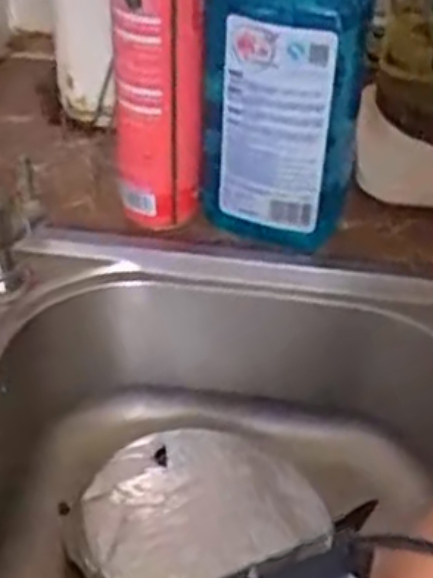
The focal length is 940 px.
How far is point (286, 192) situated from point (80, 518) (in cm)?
27.8

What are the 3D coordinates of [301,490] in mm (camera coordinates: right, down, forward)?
(63, 149, 683)

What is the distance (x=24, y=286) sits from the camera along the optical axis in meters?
0.687

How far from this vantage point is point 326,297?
70.0 centimetres

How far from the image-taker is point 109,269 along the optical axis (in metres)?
0.708

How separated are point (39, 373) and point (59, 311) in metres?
0.052

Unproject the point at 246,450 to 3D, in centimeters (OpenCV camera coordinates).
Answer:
(2.4, 12.5, 71.9)

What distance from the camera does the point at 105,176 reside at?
80.8cm

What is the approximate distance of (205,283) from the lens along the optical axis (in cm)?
71.5

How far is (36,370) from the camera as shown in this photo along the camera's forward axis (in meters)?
0.706

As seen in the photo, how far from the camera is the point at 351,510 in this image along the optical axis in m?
0.725

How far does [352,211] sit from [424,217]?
0.203 feet

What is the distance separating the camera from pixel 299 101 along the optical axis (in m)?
0.638

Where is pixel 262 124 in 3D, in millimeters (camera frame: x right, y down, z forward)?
(33, -114, 660)

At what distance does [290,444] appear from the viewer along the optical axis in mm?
726
